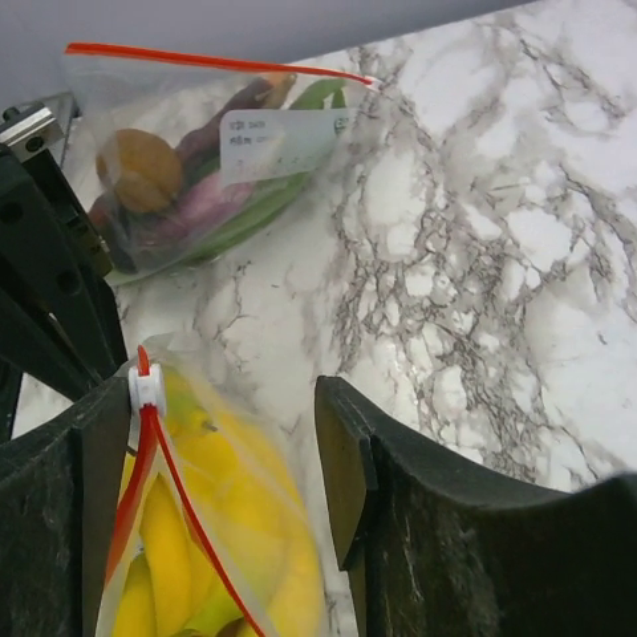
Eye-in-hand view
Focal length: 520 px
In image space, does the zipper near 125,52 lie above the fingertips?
Yes
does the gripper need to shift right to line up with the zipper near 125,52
No
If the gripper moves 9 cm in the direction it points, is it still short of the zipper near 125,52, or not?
Yes
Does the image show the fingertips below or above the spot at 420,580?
Above
